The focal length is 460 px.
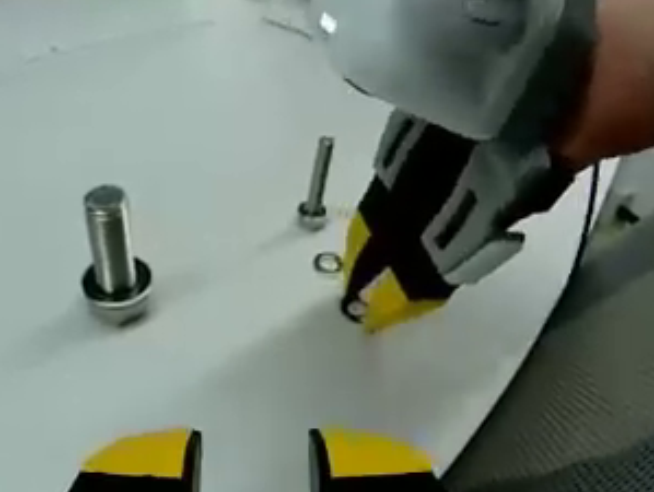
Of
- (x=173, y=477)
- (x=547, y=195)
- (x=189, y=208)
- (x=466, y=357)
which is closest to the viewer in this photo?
(x=173, y=477)

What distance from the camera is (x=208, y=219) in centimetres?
28.3

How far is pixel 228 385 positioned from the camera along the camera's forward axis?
20.1 centimetres

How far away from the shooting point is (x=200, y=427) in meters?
0.182

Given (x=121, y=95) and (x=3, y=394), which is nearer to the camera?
(x=3, y=394)

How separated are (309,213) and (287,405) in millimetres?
130

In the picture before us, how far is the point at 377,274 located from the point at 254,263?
71 millimetres

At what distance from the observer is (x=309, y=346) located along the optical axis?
0.227 metres

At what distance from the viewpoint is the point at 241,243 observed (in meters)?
0.273

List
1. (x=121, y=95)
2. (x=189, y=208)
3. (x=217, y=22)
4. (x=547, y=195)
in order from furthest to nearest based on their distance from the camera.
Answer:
(x=217, y=22)
(x=121, y=95)
(x=189, y=208)
(x=547, y=195)

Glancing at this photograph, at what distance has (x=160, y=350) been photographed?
205 millimetres

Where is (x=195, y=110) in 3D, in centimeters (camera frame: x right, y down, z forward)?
(-11.6, -12.2, 39.3)

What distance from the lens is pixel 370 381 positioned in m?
0.218

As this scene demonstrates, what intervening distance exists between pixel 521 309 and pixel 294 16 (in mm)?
630

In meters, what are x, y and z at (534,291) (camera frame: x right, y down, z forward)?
(0.143, 0.032, 0.295)

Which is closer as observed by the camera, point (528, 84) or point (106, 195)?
point (528, 84)

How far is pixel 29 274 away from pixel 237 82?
31.3 centimetres

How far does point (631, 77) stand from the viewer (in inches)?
5.06

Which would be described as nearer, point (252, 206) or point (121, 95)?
point (252, 206)

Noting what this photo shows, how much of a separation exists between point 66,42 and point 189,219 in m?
0.415

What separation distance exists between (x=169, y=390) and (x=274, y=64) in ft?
1.407

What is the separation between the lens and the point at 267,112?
0.411 m

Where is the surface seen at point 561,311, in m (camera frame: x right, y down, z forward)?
(0.160, 0.045, 0.284)
